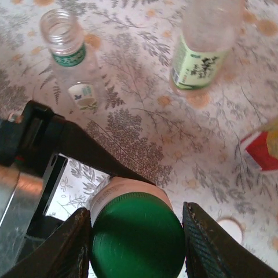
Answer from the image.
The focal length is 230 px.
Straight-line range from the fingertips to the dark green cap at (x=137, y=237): 0.5 in.
